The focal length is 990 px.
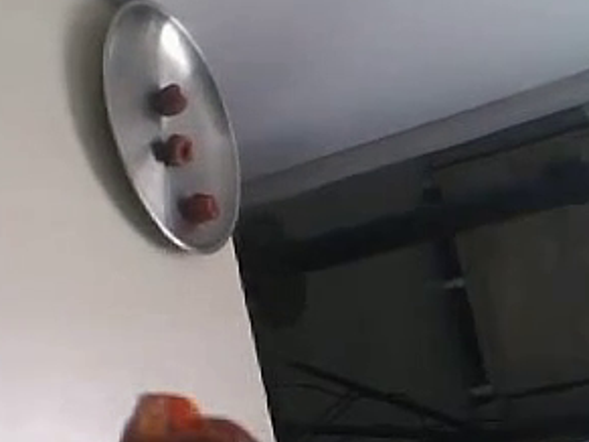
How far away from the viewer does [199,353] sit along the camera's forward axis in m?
0.757

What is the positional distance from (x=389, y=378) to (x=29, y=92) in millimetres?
2940

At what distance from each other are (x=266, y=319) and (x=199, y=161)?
1986 millimetres

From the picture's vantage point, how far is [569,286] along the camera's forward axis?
362.0 centimetres

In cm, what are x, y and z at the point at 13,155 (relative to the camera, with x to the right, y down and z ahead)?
(-17.5, -4.1, 60.7)

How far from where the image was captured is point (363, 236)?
2.779m

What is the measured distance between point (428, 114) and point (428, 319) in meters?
2.350

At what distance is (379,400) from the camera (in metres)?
2.595

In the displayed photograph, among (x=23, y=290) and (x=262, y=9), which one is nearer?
(x=23, y=290)

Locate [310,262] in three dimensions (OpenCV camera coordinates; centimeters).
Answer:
(4.5, 11.8, 284.6)

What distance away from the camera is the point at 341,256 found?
2.818 m

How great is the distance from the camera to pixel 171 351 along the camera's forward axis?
0.717m

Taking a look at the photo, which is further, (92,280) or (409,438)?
(409,438)

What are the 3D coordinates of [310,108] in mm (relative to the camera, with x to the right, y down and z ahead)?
(19, -134, 1205)

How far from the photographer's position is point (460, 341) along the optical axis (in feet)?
12.139

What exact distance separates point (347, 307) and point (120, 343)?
2.717 meters

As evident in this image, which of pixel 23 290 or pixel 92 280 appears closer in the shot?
pixel 23 290

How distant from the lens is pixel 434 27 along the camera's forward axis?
105.3 centimetres

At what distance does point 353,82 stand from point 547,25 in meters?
0.216

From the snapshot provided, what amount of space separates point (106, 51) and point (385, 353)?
9.444 ft

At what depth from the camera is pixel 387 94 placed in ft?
4.038

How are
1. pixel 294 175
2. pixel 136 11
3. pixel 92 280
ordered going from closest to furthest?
pixel 92 280
pixel 136 11
pixel 294 175

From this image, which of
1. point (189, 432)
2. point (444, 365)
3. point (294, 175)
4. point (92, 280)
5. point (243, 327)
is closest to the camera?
point (189, 432)
